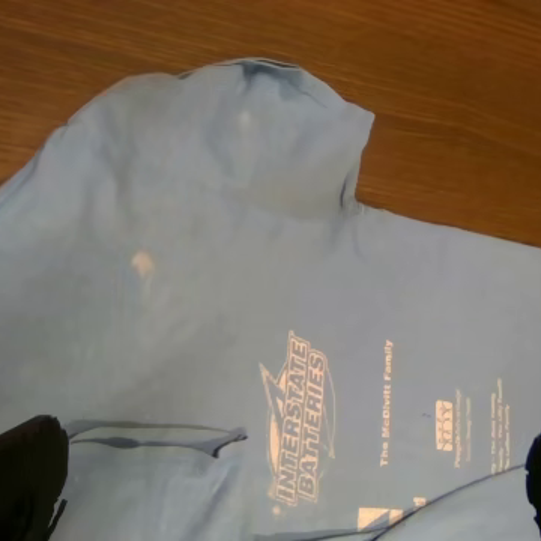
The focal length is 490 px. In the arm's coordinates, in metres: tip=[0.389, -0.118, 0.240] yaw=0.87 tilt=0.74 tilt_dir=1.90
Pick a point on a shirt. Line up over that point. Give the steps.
Shirt: at (268, 286)
Going straight down, the gripper lands at: (135, 377)
Gap right in the image ≈ 0.091 m
Gap up in the image ≈ 0.066 m
Image right, in the arm's axes = (cos(yaw), sin(yaw)) = (cos(0.87), sin(0.87)) = (0.645, 0.764)
Image up, in the arm's axes = (-sin(yaw), cos(yaw)) = (-0.764, 0.645)
Move = gap right × image right + gap up × image up = 0.091 × (0.645, 0.764) + 0.066 × (-0.764, 0.645) = (0.008, 0.112) m
Goal = tip + move = (0.389, -0.118) + (0.008, 0.112) = (0.397, -0.006) m
Distance to move = √(0.008² + 0.112²) = 0.112 m
Lined up before moving (within 0.02 m)? 0.112 ≥ 0.02, so no
